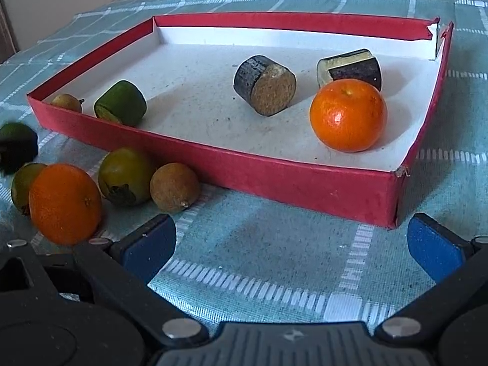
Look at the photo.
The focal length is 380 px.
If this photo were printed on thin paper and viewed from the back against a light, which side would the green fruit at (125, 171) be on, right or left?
right
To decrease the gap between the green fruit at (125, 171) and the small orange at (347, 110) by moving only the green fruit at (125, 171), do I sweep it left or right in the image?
right
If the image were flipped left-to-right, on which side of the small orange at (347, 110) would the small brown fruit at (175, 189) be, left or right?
right
